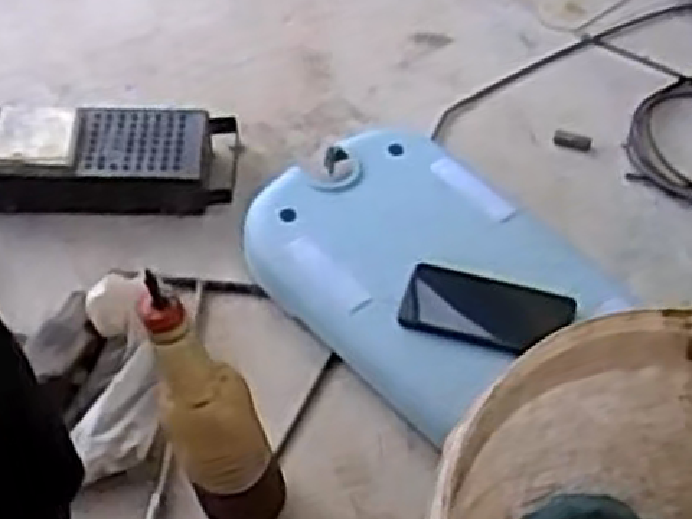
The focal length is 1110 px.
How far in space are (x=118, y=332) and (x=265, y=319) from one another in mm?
149

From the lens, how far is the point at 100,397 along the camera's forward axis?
1037 mm

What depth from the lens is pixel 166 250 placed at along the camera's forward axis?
3.904ft

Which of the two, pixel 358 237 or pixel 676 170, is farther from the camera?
pixel 676 170

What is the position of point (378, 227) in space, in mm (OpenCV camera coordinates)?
(34, -30, 1139)

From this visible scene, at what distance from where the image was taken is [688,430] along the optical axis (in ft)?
2.59

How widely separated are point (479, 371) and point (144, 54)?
0.65 metres

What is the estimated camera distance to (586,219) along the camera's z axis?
1241 mm

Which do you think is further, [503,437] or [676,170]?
[676,170]

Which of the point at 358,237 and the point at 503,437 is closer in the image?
the point at 503,437

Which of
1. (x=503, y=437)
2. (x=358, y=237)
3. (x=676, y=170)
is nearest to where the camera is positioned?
(x=503, y=437)

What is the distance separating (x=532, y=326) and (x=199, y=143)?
424 mm

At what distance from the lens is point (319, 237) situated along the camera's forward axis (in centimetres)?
113.8

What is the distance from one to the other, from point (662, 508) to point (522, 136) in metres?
0.58

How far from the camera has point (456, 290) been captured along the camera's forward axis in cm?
106.5

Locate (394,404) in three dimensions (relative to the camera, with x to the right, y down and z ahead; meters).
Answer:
(0.047, 0.139, 1.054)

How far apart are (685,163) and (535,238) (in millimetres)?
259

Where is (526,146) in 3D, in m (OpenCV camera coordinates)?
(0.214, -0.129, 1.321)

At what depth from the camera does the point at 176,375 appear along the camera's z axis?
2.753 feet

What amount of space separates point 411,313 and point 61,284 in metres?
0.36

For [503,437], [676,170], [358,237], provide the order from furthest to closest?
1. [676,170]
2. [358,237]
3. [503,437]

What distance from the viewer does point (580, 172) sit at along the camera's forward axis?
1.29 metres

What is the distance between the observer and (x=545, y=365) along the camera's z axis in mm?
704
